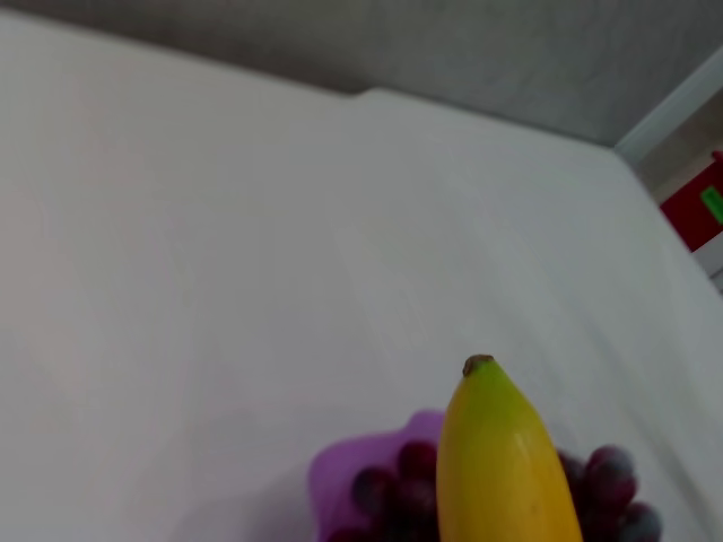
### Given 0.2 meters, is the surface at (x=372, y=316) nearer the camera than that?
no

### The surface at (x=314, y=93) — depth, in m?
about 0.486 meters

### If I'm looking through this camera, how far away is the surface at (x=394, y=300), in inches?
about 15.8 inches

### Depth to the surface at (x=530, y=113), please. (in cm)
about 67.0 centimeters

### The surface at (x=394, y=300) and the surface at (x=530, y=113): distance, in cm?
about 35.1 centimeters

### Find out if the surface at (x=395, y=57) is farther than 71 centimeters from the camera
no

